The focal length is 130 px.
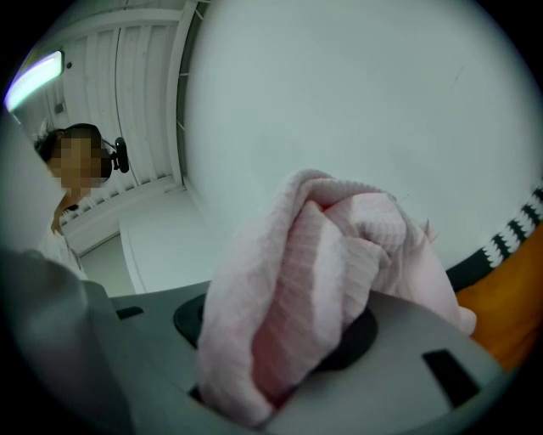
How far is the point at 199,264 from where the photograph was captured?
3.654ft

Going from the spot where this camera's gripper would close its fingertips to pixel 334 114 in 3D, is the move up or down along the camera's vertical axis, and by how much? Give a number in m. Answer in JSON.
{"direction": "up", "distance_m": 0.338}

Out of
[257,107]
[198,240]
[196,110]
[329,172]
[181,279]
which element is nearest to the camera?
[329,172]

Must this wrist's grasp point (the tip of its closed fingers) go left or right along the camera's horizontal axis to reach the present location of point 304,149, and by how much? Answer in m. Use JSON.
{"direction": "right", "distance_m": 0.108}

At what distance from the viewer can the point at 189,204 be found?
55.02 inches

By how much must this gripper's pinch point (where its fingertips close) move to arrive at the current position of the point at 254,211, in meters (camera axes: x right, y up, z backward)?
(-0.108, 0.080, -0.627)

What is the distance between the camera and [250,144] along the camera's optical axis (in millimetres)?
548

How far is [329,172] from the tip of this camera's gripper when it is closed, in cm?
37.2

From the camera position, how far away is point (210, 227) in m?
1.312

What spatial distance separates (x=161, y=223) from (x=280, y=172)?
143.5 cm

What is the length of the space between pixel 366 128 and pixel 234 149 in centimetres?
61.6

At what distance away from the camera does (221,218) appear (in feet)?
3.524

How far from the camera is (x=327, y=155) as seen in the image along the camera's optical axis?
354 millimetres

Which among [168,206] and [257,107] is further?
[168,206]

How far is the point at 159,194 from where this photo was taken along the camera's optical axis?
50.94 inches

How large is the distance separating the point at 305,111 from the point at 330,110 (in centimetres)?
8.1

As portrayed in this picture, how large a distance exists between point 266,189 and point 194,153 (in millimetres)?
965

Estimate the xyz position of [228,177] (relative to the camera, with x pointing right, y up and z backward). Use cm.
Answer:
(-29.3, 24.9, -78.3)

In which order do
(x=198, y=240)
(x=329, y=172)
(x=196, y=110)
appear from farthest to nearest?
(x=198, y=240)
(x=196, y=110)
(x=329, y=172)

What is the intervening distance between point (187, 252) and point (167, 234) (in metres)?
0.300

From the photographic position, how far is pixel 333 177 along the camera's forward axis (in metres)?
0.361

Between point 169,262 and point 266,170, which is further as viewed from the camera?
point 169,262

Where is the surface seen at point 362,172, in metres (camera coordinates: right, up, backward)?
(0.245, 0.119, -0.305)

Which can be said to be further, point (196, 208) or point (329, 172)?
point (196, 208)

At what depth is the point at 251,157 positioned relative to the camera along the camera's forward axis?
581mm

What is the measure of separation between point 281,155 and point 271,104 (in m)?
0.205

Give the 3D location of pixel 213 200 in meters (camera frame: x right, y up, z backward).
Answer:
(-0.546, 0.134, -1.087)
